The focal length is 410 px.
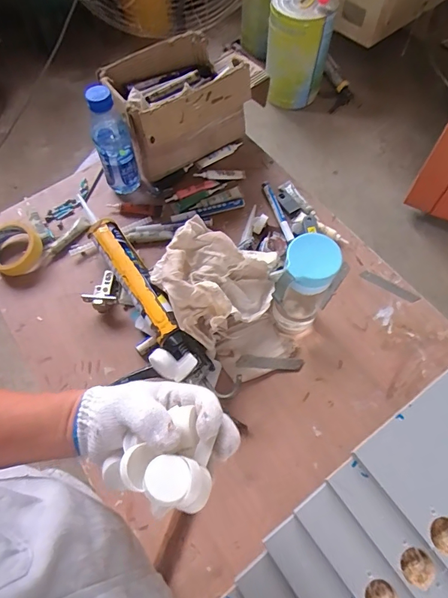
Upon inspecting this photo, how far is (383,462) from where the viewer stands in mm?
495

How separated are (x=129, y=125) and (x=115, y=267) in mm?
271

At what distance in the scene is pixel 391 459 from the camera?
1.626 feet

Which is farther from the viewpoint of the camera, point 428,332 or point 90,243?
point 90,243

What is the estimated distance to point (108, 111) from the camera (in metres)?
0.707

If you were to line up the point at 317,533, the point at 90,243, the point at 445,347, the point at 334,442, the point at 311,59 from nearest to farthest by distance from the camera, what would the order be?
the point at 317,533 → the point at 334,442 → the point at 445,347 → the point at 90,243 → the point at 311,59

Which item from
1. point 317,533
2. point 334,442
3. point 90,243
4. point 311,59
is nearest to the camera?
point 317,533

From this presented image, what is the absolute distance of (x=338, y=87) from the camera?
83.63 inches

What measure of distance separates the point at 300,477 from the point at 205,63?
810mm

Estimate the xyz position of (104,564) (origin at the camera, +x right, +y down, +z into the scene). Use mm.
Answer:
(-96, 212, 330)

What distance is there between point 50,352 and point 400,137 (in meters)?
2.015

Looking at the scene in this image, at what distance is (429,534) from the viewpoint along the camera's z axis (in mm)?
459

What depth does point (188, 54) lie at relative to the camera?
823 millimetres

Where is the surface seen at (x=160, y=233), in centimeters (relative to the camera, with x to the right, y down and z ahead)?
(-11.9, -12.3, 76.1)

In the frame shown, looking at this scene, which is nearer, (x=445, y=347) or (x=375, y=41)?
(x=445, y=347)

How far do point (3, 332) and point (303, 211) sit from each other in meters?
1.284

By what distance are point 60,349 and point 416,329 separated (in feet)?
1.939

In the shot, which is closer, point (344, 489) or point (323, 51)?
point (344, 489)

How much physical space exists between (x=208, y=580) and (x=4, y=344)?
4.240ft

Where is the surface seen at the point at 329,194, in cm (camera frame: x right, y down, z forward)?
(47.8, -47.6, 184.1)

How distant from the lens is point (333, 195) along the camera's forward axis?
1833 mm

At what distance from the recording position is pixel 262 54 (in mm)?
2430

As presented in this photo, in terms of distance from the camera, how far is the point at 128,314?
0.700 metres
